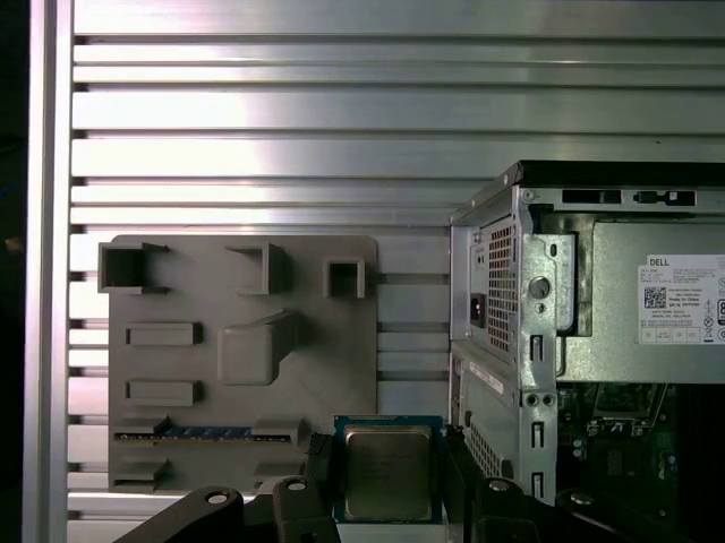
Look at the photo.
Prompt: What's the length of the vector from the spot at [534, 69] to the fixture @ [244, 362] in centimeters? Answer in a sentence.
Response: distance from the spot at [534, 69] to the fixture @ [244, 362] is roughly 33.0 cm

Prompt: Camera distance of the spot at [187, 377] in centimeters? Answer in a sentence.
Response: The distance between the lens and the spot at [187, 377] is 36.3 cm.

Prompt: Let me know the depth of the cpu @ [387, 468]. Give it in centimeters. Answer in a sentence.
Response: In this image, the depth of the cpu @ [387, 468] is roughly 14.7 cm.

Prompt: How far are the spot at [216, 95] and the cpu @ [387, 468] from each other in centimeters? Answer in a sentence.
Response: The segment joining the spot at [216, 95] and the cpu @ [387, 468] has a length of 33.9 cm.

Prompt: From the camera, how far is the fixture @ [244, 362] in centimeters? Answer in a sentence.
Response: In camera coordinates, the fixture @ [244, 362] has a depth of 22.3 cm.

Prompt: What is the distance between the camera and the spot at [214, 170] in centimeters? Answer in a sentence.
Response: The image puts the spot at [214, 170] at a depth of 37.3 cm.

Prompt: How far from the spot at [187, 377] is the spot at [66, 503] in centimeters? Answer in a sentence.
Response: In the real scene, the spot at [66, 503] and the spot at [187, 377] are separated by 15.2 cm, point to point.

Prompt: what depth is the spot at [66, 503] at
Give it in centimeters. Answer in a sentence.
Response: The range from the camera to the spot at [66, 503] is 37.1 cm.

